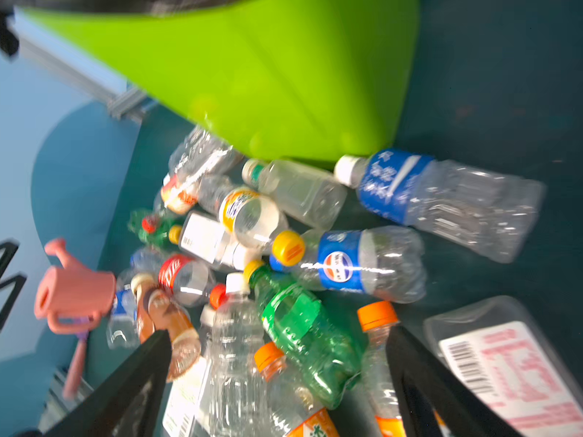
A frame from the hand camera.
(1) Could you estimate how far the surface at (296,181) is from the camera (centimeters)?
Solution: 28 cm
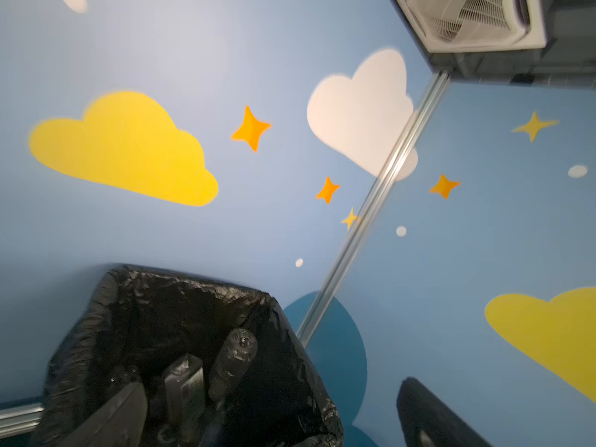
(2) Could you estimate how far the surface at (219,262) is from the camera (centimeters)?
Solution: 52 cm
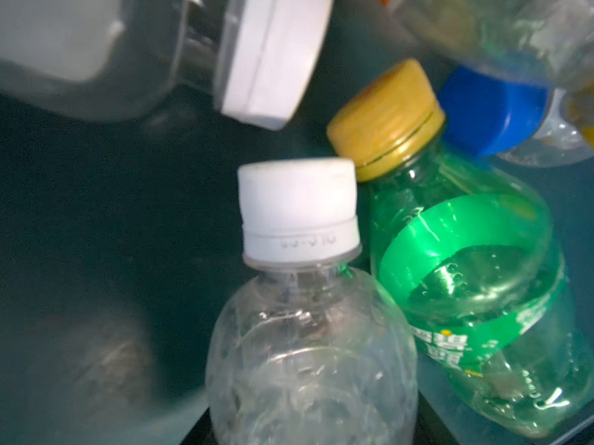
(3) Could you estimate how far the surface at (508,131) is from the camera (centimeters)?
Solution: 8 cm
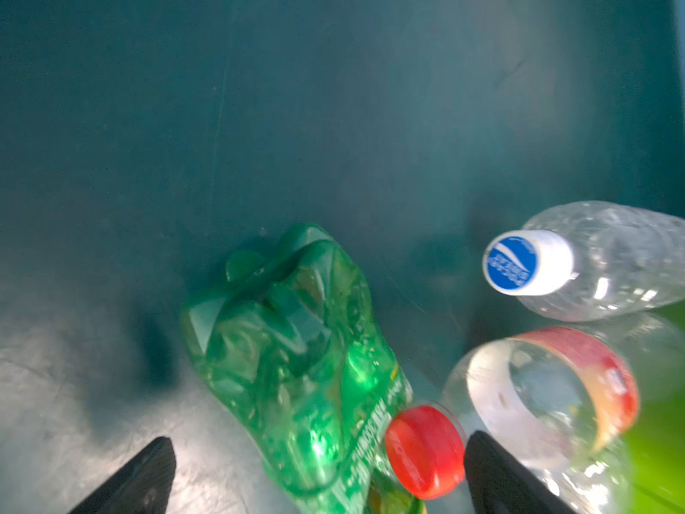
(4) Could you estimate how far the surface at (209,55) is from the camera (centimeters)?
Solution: 10 cm
